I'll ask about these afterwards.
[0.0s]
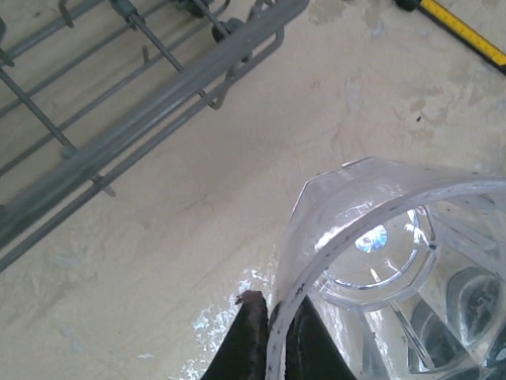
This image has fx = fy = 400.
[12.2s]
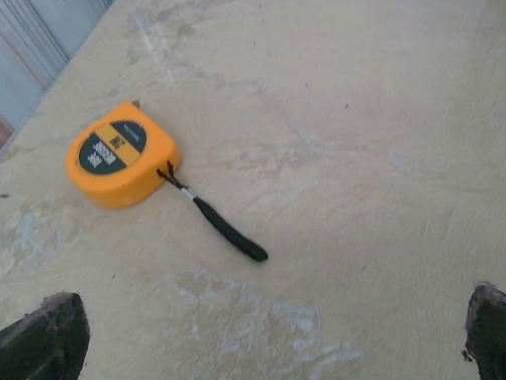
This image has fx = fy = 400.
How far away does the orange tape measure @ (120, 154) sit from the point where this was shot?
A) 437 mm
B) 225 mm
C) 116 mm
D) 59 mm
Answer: B)
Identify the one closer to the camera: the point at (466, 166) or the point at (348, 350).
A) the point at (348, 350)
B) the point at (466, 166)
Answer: A)
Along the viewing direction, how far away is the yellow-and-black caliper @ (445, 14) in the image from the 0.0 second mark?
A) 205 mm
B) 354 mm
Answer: B)
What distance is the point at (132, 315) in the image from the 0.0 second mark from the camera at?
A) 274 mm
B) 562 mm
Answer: A)
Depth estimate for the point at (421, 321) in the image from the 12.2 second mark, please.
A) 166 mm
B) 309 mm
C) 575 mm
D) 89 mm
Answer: A)
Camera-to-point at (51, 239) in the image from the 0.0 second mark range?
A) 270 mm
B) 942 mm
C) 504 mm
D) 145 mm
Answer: A)
